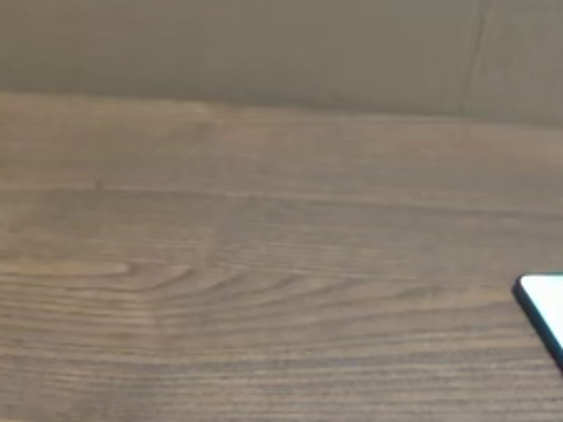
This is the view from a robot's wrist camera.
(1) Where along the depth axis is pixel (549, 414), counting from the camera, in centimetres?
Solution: That's 32.8 cm.
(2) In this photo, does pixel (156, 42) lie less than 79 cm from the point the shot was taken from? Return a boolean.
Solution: true
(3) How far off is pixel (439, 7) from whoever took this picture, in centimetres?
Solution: Close to 57.8 cm.
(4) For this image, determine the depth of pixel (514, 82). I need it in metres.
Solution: The depth is 0.612 m.
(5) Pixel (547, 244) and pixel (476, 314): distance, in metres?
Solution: My estimate is 0.099 m.
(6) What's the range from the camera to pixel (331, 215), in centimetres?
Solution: Estimated at 46.4 cm.
